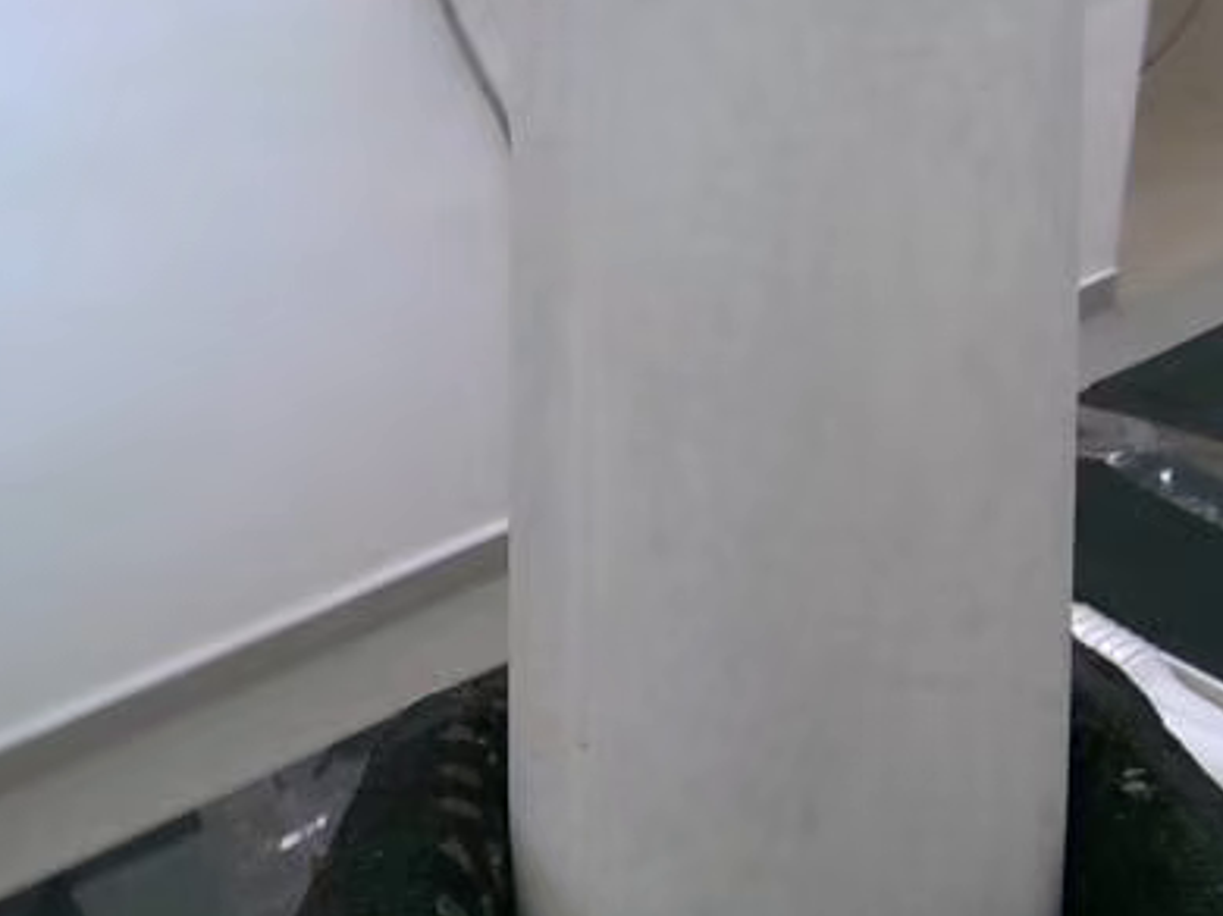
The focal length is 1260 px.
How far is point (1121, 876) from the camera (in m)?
0.070
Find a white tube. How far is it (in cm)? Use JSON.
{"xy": [798, 164], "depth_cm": 6.2}
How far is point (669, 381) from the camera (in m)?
0.064
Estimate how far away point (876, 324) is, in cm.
6.2
